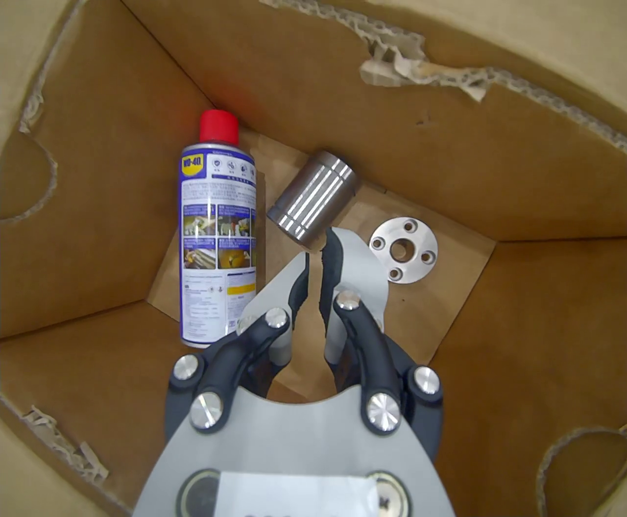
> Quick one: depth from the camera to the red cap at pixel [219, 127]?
approx. 19 cm
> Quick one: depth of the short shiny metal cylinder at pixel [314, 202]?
approx. 18 cm
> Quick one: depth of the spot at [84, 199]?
approx. 15 cm
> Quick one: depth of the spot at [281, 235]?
approx. 24 cm
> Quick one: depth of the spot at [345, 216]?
approx. 22 cm
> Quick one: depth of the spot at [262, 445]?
approx. 5 cm
